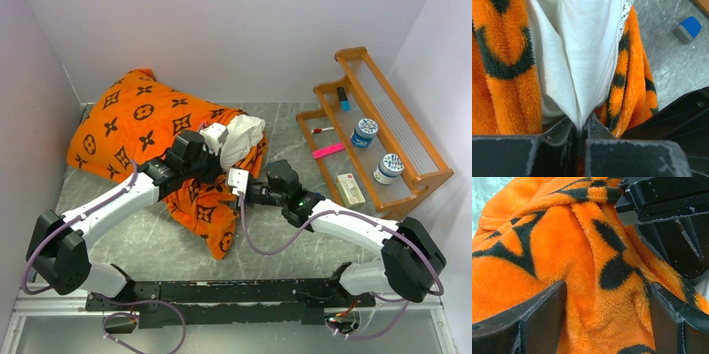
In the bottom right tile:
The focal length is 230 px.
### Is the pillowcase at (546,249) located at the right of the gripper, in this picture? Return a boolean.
false

